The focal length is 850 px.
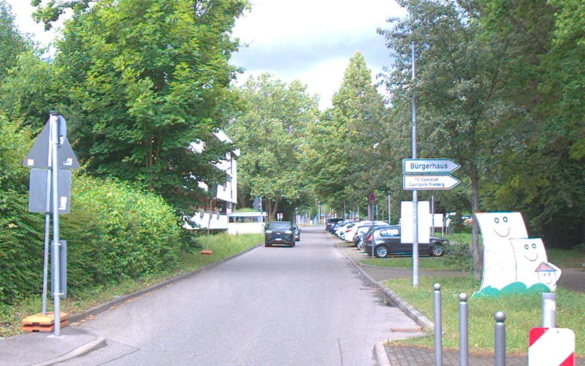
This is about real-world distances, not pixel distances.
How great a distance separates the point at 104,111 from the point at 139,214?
6696mm

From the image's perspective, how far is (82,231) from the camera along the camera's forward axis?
15855mm

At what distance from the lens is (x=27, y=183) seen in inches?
562

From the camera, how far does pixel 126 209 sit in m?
19.7

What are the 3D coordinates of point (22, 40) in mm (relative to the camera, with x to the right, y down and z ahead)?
(-10998, -5515, 34439)

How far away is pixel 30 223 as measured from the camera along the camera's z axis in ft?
45.3

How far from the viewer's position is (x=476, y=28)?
21953 mm

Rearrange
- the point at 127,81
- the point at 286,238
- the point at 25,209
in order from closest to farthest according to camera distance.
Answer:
the point at 25,209, the point at 127,81, the point at 286,238

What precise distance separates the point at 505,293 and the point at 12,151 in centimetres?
1008

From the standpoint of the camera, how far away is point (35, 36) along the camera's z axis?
30.0 meters

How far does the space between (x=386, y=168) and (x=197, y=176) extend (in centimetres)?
817

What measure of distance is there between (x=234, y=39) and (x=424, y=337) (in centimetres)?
2449

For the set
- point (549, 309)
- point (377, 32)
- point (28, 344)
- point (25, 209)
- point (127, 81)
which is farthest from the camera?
point (127, 81)

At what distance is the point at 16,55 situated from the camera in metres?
33.9

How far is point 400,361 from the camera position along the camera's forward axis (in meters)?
9.95

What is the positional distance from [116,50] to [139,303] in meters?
12.0

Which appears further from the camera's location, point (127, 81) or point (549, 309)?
point (127, 81)

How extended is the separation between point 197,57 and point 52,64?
664 centimetres

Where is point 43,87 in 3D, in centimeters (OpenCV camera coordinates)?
(-865, -317, 2931)

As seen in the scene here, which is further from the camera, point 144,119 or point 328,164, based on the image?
point 328,164

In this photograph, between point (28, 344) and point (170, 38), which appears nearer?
point (28, 344)

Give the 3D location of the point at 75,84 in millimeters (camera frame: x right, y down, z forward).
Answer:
(-7300, -3159, 28464)

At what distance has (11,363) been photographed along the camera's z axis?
952 centimetres
